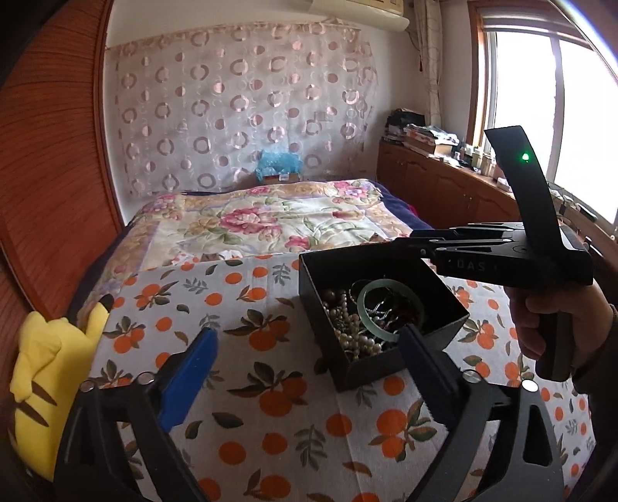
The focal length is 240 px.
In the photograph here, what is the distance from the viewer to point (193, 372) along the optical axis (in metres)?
0.08

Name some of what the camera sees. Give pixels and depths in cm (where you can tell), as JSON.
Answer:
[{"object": "orange-print cloth", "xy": [270, 409], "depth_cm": 16.5}, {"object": "yellow plush toy", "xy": [46, 371]}, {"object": "green bangle", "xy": [363, 309]}, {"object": "floral quilt", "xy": [263, 224], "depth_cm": 100.2}, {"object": "black open box", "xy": [390, 369], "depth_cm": 17.9}, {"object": "pearl necklace", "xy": [353, 336]}]

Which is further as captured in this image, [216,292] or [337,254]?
[216,292]

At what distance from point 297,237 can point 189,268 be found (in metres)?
0.64

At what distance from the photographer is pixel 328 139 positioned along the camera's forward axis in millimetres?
1882

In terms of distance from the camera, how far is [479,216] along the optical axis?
1170 mm

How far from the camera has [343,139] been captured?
189.5 cm

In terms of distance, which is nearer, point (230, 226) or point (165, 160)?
point (230, 226)

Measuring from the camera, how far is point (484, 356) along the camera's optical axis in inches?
7.73

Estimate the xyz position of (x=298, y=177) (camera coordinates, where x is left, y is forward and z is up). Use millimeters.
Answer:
(85, 1854, 701)

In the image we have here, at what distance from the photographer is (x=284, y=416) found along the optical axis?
0.16m

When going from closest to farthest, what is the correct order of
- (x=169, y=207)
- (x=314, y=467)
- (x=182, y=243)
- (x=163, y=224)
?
(x=314, y=467), (x=182, y=243), (x=163, y=224), (x=169, y=207)

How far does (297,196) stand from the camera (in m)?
1.27

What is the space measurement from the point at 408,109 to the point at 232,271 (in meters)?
2.28

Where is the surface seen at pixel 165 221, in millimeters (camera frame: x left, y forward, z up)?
(684, 980, 197)

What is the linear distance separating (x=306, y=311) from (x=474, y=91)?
2151mm

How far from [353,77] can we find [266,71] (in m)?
0.75

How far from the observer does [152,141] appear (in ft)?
4.75
